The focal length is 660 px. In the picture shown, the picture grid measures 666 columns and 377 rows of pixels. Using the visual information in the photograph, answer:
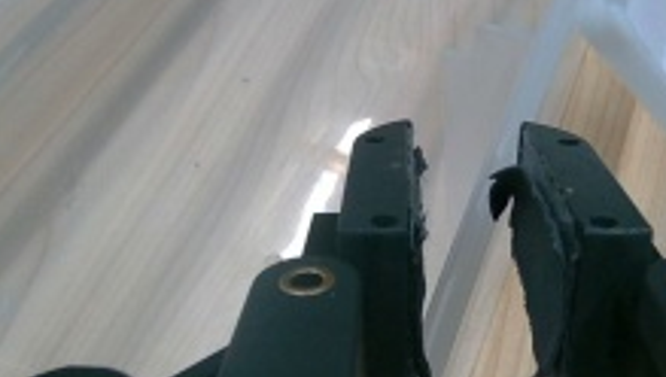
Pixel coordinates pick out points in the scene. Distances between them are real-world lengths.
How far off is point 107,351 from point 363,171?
0.14m

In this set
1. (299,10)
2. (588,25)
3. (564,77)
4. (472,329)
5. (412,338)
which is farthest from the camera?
(299,10)

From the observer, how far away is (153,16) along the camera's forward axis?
0.975 ft

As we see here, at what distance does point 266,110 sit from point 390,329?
0.18 metres

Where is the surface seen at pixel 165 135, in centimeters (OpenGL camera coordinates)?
(-6.1, 2.0, -25.7)

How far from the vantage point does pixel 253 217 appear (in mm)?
229

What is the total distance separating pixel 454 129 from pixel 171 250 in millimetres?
106

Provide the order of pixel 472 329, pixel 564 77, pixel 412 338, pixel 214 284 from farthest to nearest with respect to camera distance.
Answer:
pixel 564 77 > pixel 214 284 > pixel 472 329 > pixel 412 338

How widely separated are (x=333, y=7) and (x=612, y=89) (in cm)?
12.1

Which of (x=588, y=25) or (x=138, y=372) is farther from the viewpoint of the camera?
(x=138, y=372)

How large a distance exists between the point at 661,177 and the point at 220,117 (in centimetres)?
16.1

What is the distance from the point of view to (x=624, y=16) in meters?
0.14

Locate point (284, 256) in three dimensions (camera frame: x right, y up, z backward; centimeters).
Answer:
(-1.5, -2.2, -21.8)

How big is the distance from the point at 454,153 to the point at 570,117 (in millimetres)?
45

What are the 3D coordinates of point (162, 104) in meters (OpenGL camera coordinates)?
(-0.065, 0.032, -0.266)

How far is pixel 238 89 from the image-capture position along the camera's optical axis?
0.867 feet

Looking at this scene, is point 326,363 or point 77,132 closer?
point 326,363

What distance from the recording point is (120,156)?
0.25 metres

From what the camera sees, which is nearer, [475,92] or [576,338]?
[576,338]

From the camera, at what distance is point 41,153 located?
0.26 metres

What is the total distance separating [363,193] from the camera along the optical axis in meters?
0.09

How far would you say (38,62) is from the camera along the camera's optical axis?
11.46 inches

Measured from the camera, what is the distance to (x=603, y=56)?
0.486 feet
